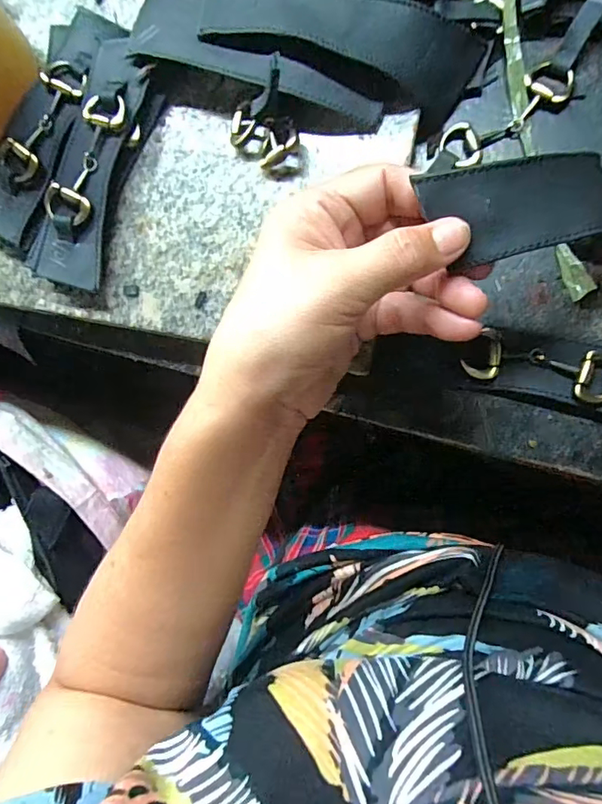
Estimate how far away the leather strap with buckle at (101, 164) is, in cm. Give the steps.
Opposite edges: (130, 35), (49, 281)
Real size: about 14.1 cm
Size in pixels = sqrt((130 - 49)^2 + (281 - 35)^2) = 259 px
Focal length: about 480 px
Depth = focal length * real size / size in pixels = 480 * 14.1 / 259 = 26.1 cm
